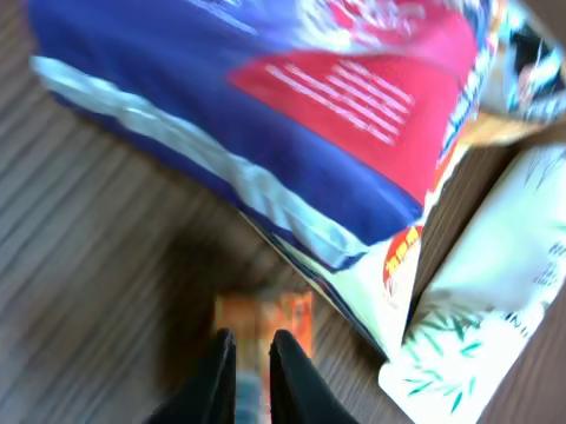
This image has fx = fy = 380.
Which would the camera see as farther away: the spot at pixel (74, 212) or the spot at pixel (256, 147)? spot at pixel (74, 212)
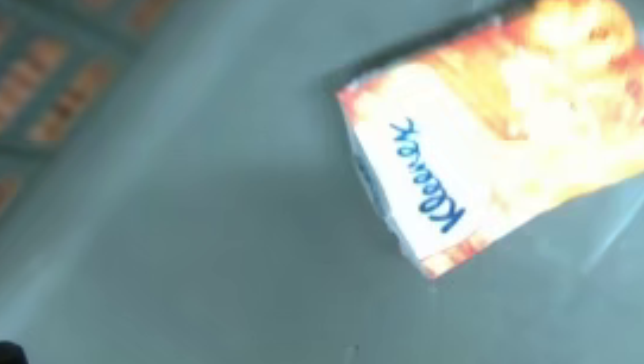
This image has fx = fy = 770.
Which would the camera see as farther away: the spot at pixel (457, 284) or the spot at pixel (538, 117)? spot at pixel (457, 284)
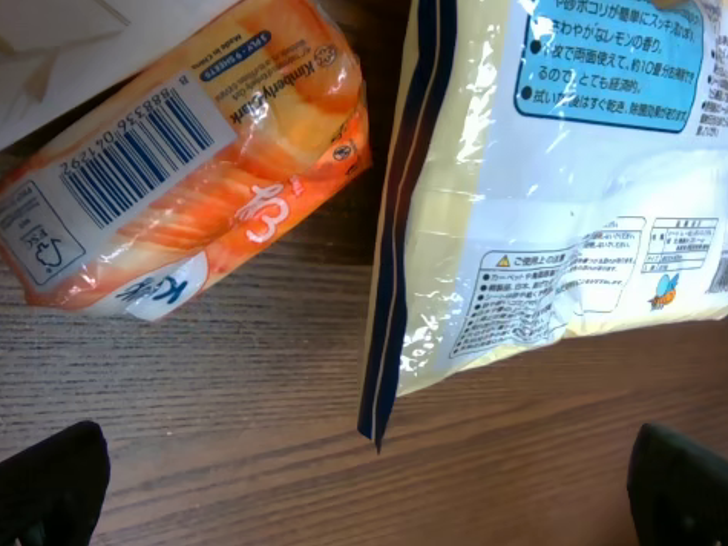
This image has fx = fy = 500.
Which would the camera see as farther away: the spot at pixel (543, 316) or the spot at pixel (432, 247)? spot at pixel (543, 316)
